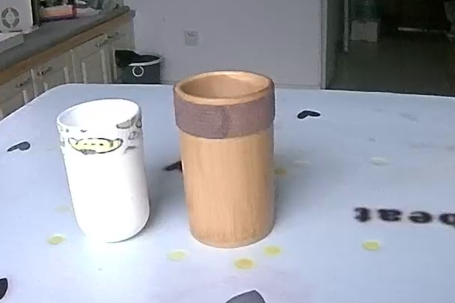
### Is the white mug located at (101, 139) to the left or right of the wooden cup in the image?
left

### Is the wooden cup narrower than a width of 10 cm?
Yes.

